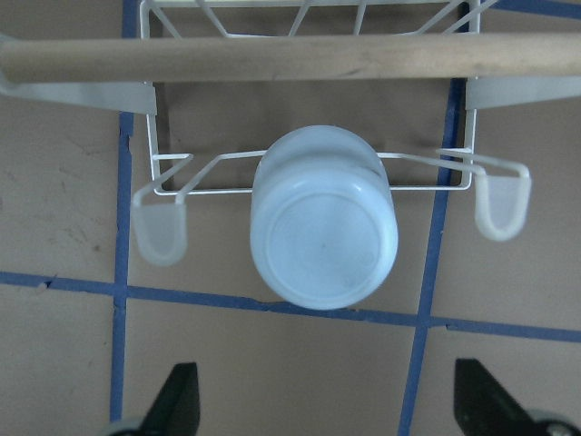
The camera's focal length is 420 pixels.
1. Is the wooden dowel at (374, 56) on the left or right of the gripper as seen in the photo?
right
